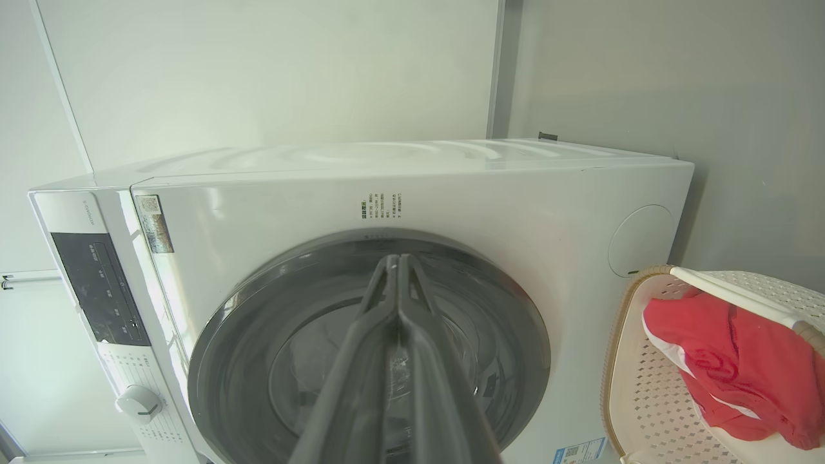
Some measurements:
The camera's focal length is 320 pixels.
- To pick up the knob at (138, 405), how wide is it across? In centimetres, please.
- Around 6.1 cm
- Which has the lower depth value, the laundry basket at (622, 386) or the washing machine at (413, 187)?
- The washing machine
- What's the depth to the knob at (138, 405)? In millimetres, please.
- Around 464 mm
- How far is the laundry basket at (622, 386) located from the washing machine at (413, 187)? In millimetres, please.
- Around 424 mm
